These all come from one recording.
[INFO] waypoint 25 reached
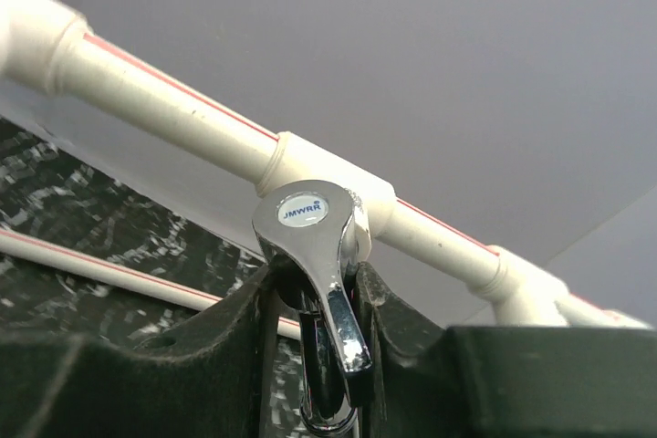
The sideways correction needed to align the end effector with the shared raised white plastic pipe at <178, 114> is five centimetres to the left.
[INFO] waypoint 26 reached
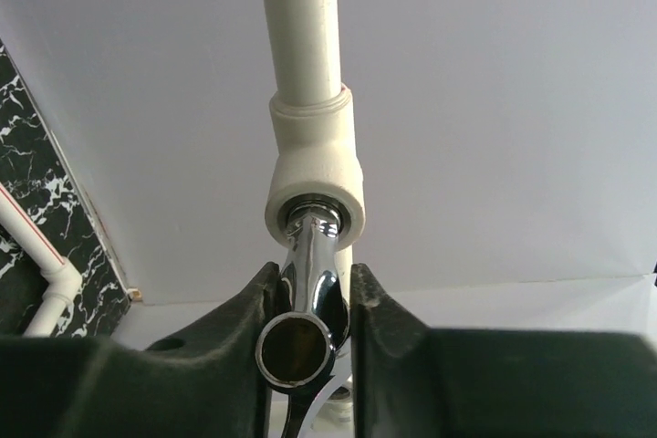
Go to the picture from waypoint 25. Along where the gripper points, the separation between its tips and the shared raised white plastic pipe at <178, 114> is five centimetres.
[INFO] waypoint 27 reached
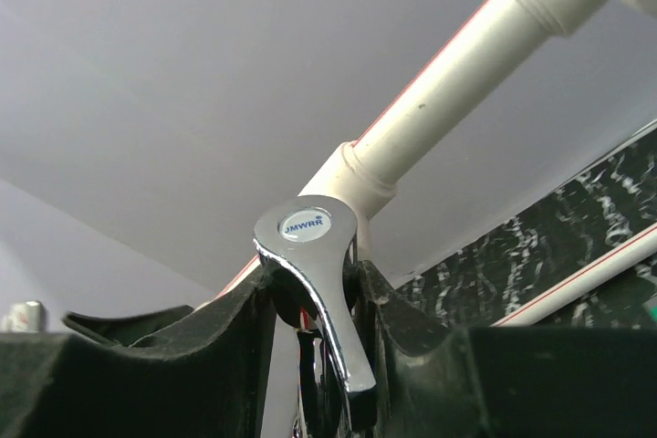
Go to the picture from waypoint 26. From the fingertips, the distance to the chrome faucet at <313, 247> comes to two centimetres.
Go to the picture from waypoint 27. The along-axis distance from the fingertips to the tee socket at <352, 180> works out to four centimetres.
